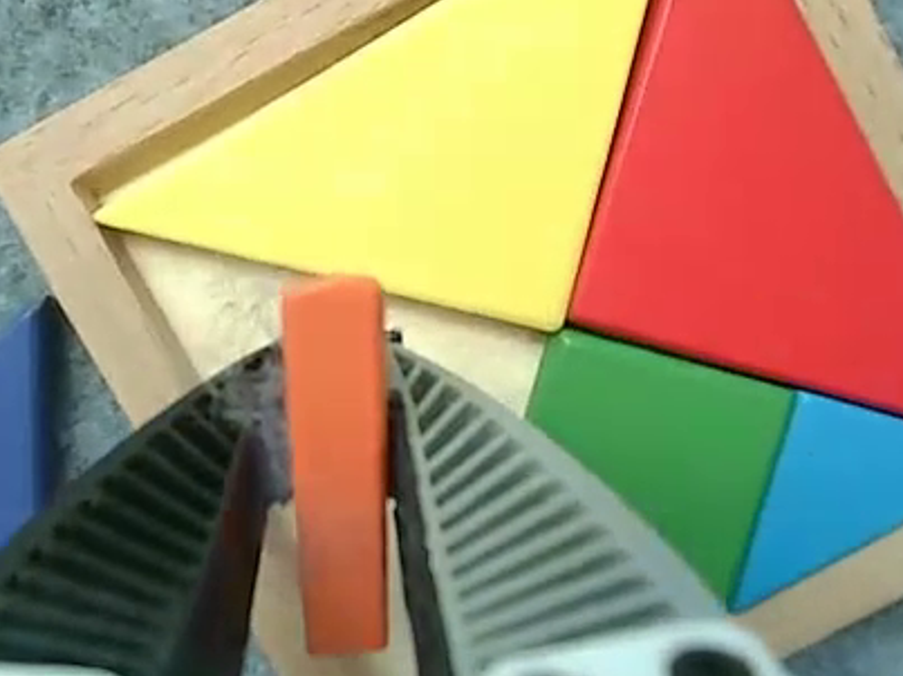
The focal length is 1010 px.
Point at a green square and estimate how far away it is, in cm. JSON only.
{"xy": [659, 437], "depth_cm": 14.2}
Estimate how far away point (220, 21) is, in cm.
14.8
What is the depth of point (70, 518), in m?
0.098
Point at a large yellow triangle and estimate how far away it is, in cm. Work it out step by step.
Position in the image: (435, 135)
Edge pixels: (384, 34), (556, 324)
Size in the image = sqrt((556 - 384)^2 + (324 - 34)^2) = 337 px
True size ≈ 4.7 cm
Depth = focal length * true size / size in the image = 1010 * 4.7 / 337 = 14.1 cm
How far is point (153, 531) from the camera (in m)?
0.097
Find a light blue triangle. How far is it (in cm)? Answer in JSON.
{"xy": [861, 471], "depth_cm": 14.3}
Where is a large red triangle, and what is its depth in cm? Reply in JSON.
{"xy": [749, 202], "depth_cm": 14.0}
